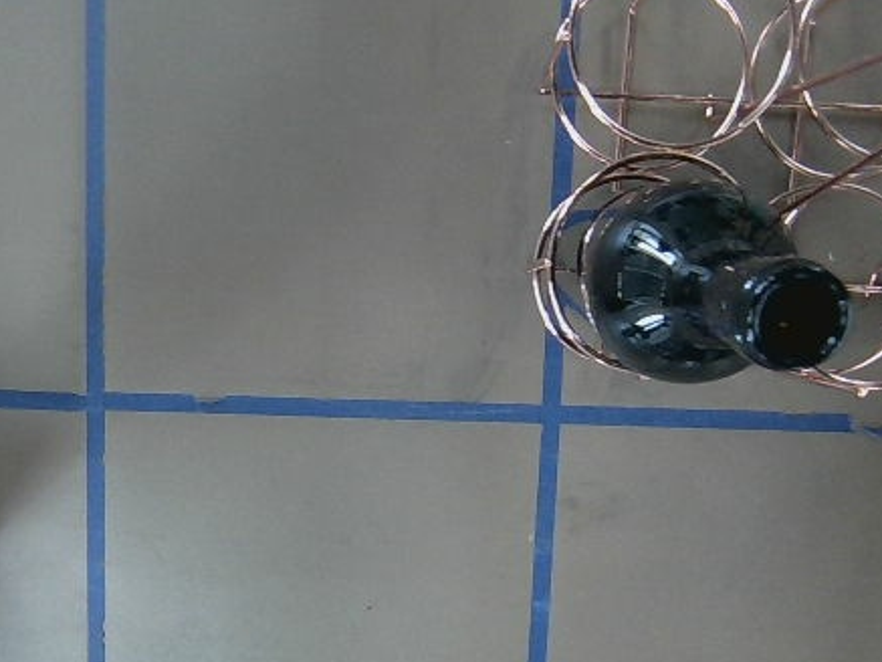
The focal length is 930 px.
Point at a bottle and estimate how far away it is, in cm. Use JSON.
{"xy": [699, 291], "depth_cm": 28.2}
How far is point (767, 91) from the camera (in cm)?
46.2
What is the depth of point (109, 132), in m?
0.484
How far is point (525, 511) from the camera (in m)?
0.495
